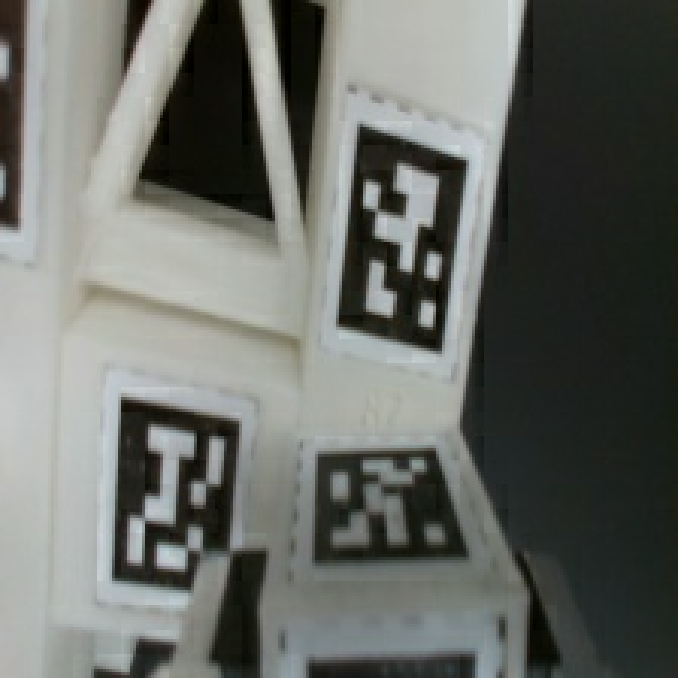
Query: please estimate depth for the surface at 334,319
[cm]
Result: 8.4 cm
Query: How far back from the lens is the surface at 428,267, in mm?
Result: 85 mm
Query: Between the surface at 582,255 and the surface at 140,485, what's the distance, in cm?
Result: 16.1 cm
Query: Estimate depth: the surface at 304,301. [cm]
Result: 9.0 cm
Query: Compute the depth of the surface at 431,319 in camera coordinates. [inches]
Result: 3.4 in
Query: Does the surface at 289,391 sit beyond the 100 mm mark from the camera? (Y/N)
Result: N
